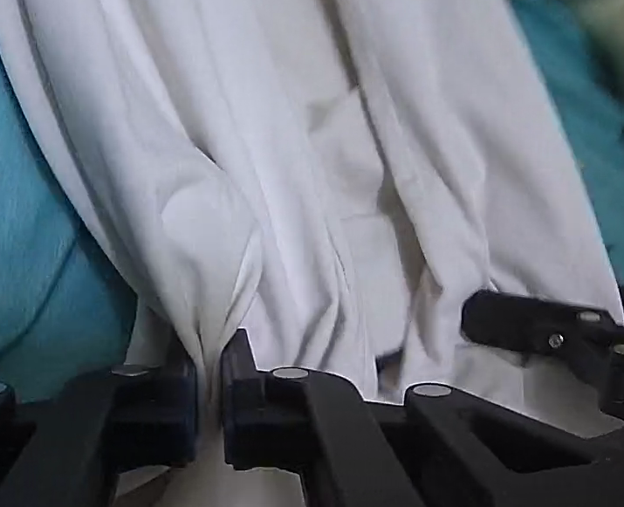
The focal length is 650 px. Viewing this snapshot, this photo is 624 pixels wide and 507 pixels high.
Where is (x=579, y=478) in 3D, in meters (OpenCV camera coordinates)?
(0.034, 0.028, 0.073)

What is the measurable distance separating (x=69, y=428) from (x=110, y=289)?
5.54 inches

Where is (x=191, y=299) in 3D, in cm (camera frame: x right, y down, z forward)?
(-3.0, 1.2, 16.2)

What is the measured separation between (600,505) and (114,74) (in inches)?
6.39

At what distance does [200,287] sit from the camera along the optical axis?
163 mm

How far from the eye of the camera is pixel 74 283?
21.3cm

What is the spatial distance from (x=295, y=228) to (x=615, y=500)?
0.13 meters

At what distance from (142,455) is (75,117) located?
0.12 metres

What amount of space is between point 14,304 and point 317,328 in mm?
99

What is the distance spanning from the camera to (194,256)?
0.545 ft

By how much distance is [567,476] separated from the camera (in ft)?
0.24

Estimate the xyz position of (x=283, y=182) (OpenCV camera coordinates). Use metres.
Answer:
(-0.008, -0.020, 0.188)

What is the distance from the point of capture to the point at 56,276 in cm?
20.9

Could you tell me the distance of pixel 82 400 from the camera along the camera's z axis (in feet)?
0.31

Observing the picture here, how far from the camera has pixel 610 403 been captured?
0.645 ft

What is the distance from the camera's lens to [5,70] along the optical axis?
0.682 feet

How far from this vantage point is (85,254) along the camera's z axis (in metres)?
0.22
